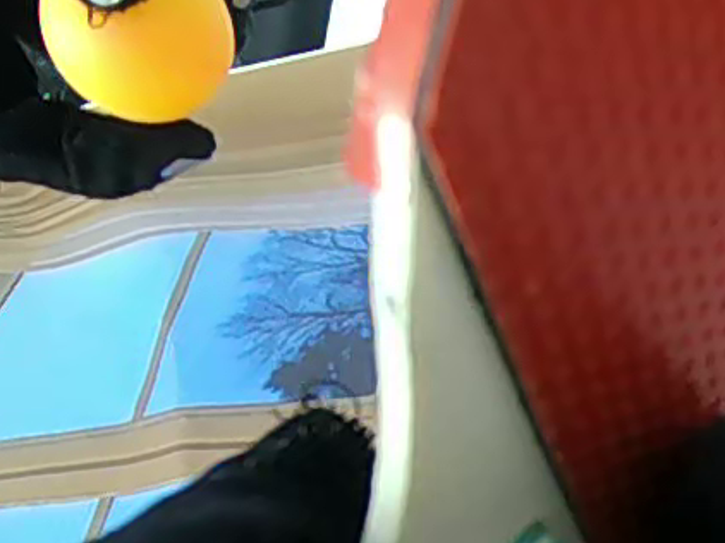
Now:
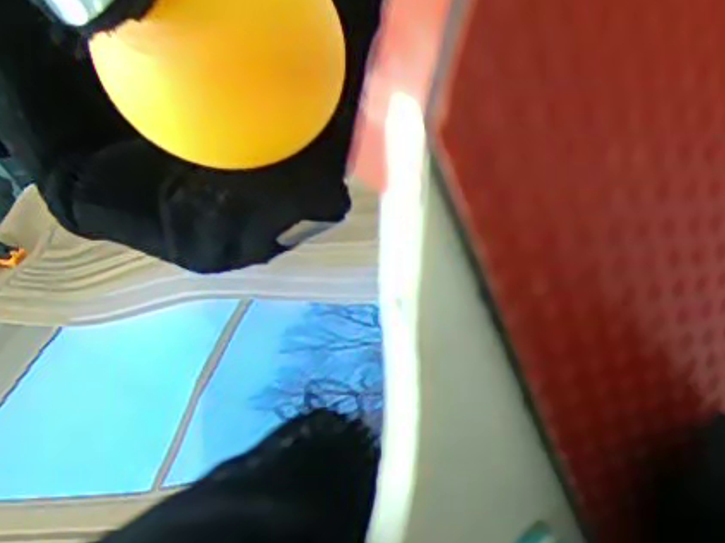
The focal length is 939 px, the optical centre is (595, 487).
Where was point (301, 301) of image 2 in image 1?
[259, 229]
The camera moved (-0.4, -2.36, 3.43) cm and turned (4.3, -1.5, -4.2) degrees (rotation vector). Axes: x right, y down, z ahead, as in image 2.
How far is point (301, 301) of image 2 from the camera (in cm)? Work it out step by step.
In image 1: (259, 229)
Lens distortion: small
With the camera's turn undone = (259, 229) rotated by (-4.3, 1.5, 4.2) degrees = (309, 283)
Parallax in y = 283 - 301 = -18 px
Pixels from centre = 283 - 487 = -204 px
Depth = (focal length × move down - pixels from centre × move ahead) / parallax = (939 × (-2.36) - (-204) × 3.43) / (-18) = (-2216.04 - (-699.72)) / (-18) = -1516.32 / (-18) = 84.2 cm
